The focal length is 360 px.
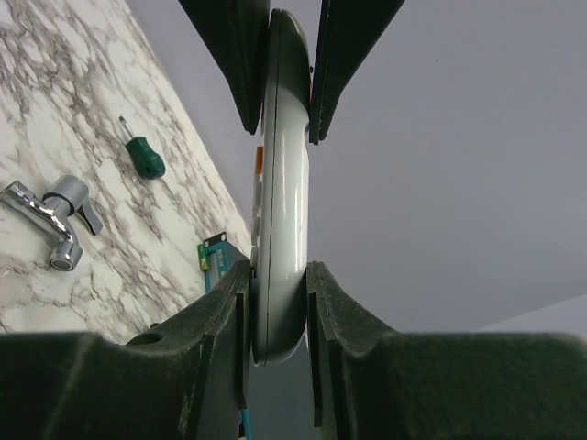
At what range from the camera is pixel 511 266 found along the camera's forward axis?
80.7cm

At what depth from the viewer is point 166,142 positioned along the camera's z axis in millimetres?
606

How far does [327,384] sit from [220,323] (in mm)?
31

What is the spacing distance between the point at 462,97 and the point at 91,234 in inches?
26.30

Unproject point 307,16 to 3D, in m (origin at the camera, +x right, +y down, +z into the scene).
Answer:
(0.022, -0.386, 0.670)

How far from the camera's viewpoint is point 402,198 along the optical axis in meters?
0.78

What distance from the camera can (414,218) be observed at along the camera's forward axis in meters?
0.79

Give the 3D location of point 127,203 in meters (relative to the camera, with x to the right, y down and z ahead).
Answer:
(-0.209, -0.023, 0.443)

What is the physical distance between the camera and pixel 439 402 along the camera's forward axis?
0.098 feet

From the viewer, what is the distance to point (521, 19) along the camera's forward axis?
0.63 meters

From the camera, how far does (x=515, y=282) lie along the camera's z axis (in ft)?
2.70

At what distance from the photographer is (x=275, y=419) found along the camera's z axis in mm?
487

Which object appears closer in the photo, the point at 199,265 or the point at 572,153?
the point at 199,265

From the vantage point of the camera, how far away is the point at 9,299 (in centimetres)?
26.7

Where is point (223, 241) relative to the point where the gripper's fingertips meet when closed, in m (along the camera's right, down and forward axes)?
(-0.108, 0.011, 0.417)

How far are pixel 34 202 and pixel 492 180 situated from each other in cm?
76.7

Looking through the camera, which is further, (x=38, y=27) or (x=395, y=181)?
(x=395, y=181)

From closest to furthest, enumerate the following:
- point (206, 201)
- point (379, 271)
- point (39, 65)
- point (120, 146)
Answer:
point (39, 65)
point (120, 146)
point (206, 201)
point (379, 271)

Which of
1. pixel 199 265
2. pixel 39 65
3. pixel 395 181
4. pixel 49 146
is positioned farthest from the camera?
pixel 395 181

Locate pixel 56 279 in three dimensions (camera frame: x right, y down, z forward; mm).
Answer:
(-208, 50, 310)

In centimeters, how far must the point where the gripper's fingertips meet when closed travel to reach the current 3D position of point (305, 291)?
2.5

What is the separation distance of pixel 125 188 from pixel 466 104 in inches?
24.49

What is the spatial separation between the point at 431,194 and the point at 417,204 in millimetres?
35

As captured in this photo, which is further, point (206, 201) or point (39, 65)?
point (206, 201)

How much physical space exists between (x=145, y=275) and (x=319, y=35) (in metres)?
0.38

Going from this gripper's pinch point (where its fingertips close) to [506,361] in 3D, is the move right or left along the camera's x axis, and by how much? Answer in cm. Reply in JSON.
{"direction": "right", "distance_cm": 2.5}

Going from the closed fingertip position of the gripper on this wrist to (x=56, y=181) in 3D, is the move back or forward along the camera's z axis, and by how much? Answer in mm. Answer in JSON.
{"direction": "forward", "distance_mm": 184}
